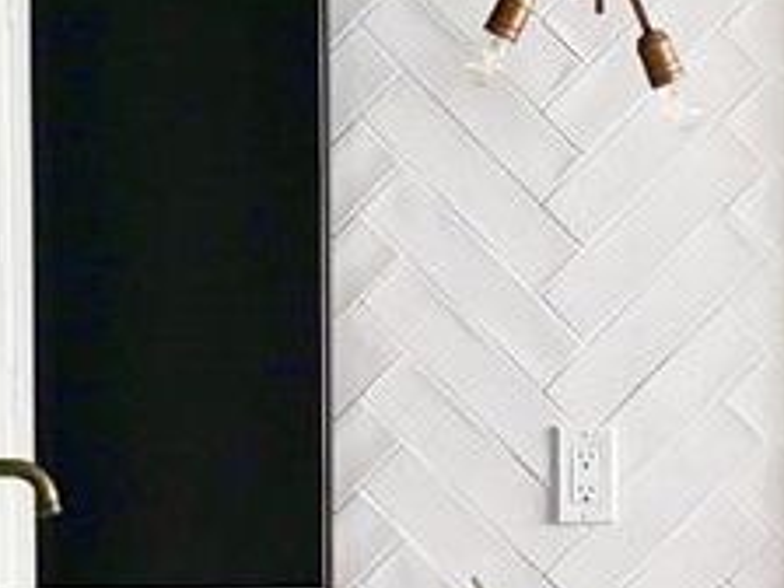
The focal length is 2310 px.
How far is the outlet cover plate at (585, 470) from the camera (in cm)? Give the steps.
Opposite edges: (585, 429), (585, 526)
True size ≈ 9.9 cm
Size in pixels = 526 − 429 = 97 px
Depth = focal length × true size ÷ size in pixels = 2310 × 9.9 ÷ 97 = 235.8 cm
